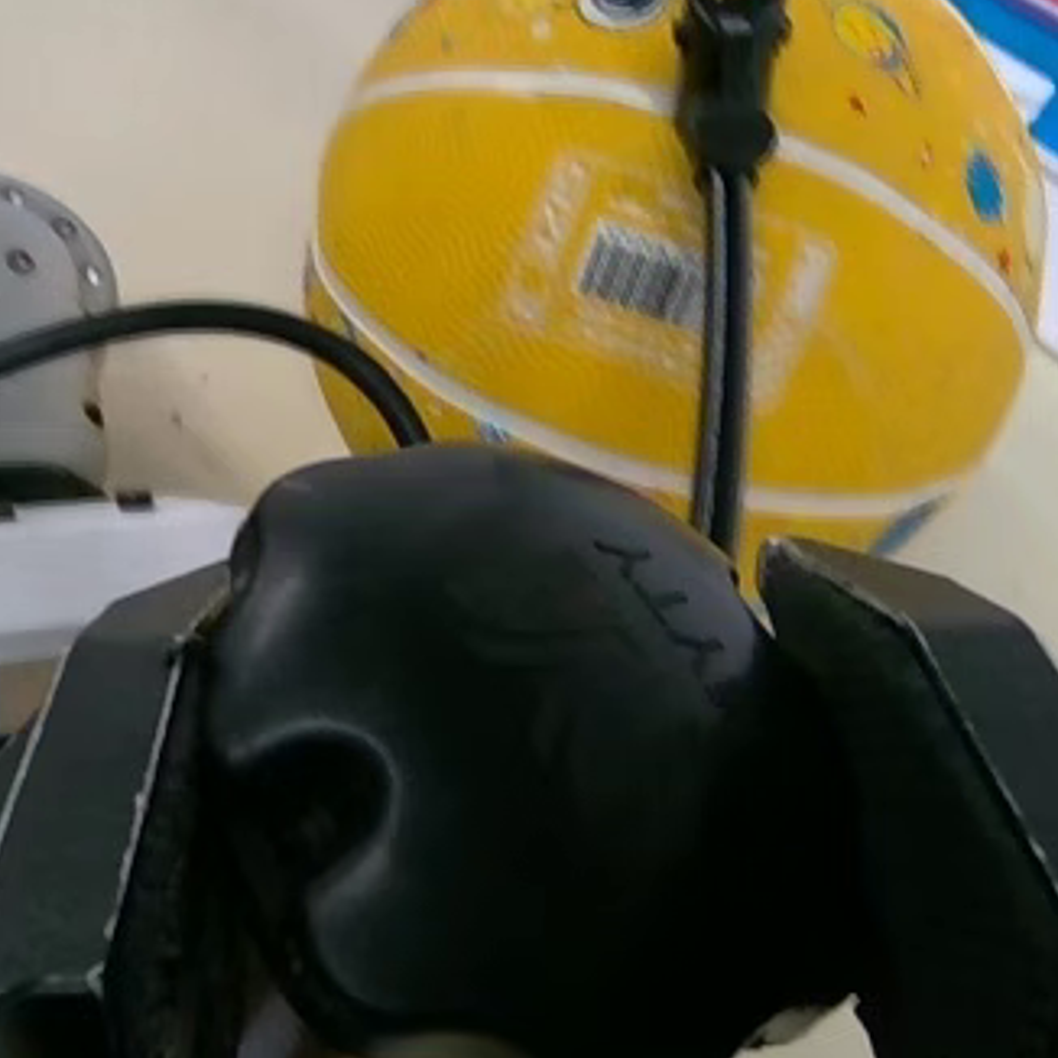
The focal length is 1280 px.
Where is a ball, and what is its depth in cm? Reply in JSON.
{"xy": [507, 241], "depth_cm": 22.9}
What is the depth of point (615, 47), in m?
0.23
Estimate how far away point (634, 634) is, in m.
0.08
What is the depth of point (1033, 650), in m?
0.07
